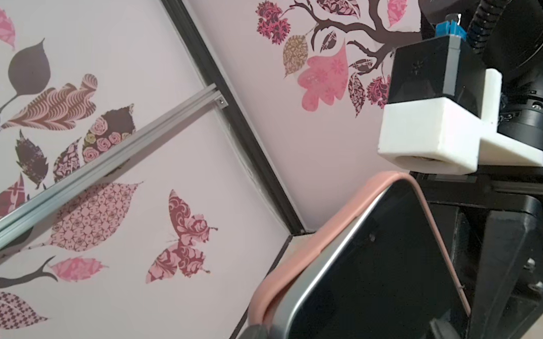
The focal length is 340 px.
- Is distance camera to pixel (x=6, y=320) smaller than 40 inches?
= Yep
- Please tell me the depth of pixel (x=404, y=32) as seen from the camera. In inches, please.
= 24.2
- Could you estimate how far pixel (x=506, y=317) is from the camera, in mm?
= 156
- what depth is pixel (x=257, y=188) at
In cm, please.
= 98.5
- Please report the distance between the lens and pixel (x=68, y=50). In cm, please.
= 67.0
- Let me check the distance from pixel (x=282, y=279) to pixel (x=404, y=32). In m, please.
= 0.639
